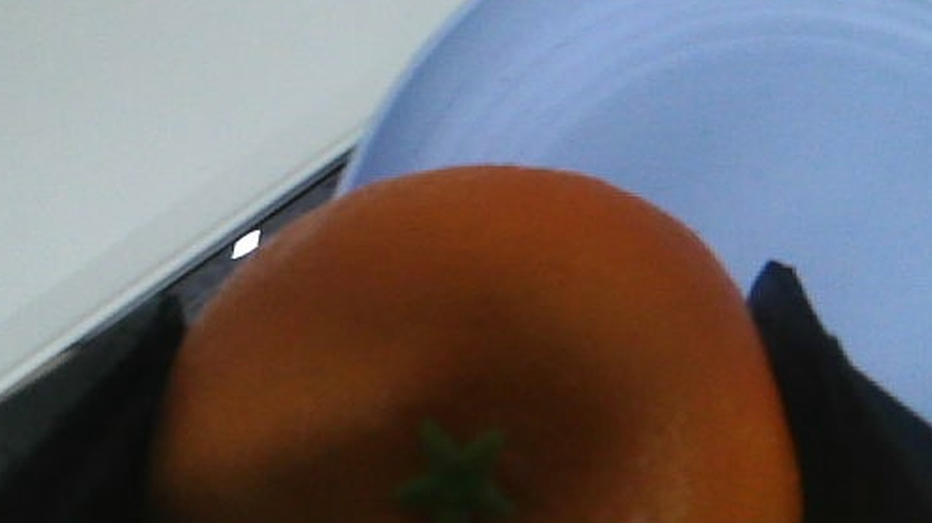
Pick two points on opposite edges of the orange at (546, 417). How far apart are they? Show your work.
True span: about 6.2 cm
Edge pixels: (163, 417), (782, 417)
Span in pixels = 782 - 163 = 619 px
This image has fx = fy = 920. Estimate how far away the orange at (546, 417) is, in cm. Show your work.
Depth = focal length * true span / span in pixels = 920 * 6.2 / 619 = 9.2 cm
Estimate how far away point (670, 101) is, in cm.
24.0
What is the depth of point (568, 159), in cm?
23.4
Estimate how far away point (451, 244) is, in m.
0.09
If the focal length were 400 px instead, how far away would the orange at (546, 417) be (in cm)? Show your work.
Depth = focal length * true span / span in pixels = 400 * 6.2 / 619 = 4.0 cm
